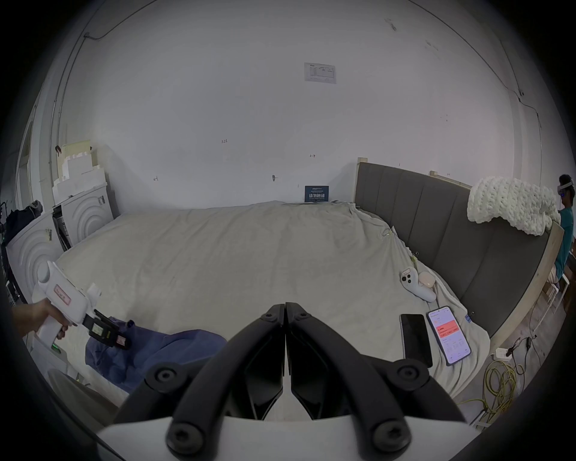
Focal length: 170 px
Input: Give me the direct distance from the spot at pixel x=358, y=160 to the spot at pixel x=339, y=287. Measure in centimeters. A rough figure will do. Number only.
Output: 98
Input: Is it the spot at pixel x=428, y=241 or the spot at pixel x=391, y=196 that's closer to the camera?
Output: spot at pixel x=428, y=241
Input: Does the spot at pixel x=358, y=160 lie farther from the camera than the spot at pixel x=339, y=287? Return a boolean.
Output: True
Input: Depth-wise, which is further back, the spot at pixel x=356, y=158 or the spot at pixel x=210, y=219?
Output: spot at pixel x=356, y=158
